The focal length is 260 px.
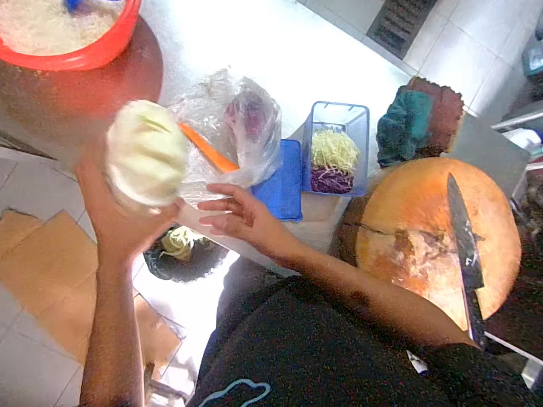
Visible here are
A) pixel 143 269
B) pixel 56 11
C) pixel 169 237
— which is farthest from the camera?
pixel 143 269

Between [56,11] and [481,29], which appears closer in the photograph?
[56,11]

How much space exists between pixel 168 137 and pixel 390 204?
45.8 centimetres

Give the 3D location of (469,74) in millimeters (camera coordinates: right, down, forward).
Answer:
(1174, -762, 1550)

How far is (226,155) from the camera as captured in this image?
0.599 m

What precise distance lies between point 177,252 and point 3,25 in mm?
907

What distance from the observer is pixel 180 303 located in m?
1.450

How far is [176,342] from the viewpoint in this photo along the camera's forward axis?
1407 mm

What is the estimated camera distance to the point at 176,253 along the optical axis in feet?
3.906

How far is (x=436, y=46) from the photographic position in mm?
1511

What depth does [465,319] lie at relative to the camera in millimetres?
573

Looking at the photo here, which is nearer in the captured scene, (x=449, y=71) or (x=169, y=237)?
(x=169, y=237)

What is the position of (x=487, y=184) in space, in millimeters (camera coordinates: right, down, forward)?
(484, -43, 586)

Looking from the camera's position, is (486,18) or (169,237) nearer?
(169,237)

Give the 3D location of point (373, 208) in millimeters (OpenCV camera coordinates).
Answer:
(215, 12, 553)

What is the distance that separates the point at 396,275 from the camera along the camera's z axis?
569 mm

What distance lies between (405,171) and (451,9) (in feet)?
5.077

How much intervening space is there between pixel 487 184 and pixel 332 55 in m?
0.490

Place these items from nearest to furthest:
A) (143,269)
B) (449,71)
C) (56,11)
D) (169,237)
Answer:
(56,11) < (169,237) < (143,269) < (449,71)

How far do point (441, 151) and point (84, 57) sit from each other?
0.774 meters

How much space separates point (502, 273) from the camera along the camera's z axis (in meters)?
0.594

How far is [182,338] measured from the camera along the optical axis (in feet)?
4.658

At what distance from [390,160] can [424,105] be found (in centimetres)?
13.5
